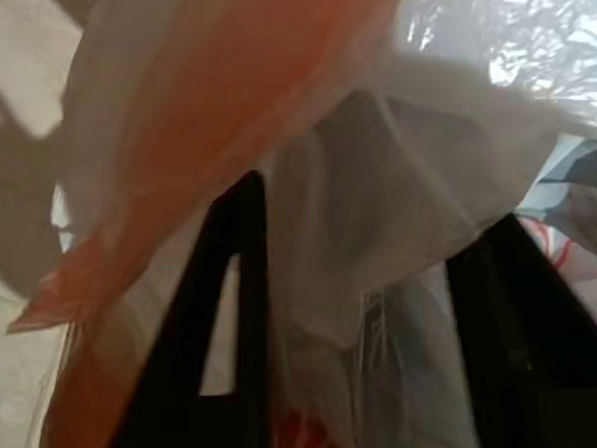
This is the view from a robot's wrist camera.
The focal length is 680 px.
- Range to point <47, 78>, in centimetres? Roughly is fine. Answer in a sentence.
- The z-distance from the camera to point <47, 78> is 36 centimetres.
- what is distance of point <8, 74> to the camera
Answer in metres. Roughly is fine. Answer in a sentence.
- Point <8, 74> is at a depth of 0.36 metres.
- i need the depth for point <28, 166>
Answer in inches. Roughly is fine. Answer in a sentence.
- From where the picture was taken, point <28, 166> is about 15 inches away.
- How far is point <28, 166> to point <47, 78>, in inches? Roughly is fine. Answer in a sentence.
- As the crow flies, point <28, 166> to point <47, 78> is 2 inches.
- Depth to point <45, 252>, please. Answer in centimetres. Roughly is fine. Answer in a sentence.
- Point <45, 252> sits 39 centimetres from the camera.
